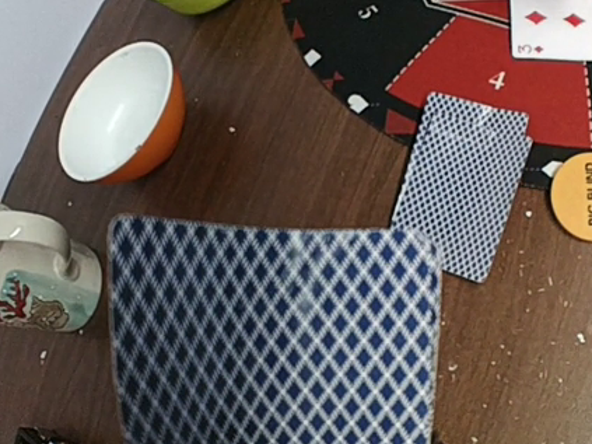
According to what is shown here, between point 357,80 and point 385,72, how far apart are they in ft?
0.065

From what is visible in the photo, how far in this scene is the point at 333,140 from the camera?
30.0 cm

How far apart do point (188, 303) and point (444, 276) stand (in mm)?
199

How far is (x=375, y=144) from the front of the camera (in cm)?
28.6

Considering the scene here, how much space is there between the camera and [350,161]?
290mm

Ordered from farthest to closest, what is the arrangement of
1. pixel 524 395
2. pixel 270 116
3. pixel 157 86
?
pixel 157 86
pixel 270 116
pixel 524 395

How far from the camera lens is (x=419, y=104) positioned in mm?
280

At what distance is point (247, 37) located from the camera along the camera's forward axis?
36.8cm

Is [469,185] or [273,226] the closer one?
[469,185]

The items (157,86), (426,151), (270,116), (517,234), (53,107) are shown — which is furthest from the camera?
(53,107)

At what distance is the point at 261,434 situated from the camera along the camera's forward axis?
0.072 m

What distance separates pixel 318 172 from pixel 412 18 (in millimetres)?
129

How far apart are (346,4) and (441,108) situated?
0.421ft

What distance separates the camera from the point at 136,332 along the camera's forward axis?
0.223ft

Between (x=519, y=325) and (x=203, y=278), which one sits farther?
(x=519, y=325)

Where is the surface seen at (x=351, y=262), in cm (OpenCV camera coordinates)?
(0.9, 0.7, 7.7)

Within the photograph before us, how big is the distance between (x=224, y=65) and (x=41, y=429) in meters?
0.335

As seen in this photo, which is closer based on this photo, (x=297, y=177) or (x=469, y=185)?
(x=469, y=185)

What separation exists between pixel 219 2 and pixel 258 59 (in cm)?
7.4

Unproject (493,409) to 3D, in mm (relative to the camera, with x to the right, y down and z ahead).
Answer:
(99, 95, 211)

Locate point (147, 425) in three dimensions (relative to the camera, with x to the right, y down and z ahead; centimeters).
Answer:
(-2.4, 3.2, 6.7)

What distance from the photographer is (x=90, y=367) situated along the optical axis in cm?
33.1

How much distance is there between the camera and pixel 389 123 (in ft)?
0.933
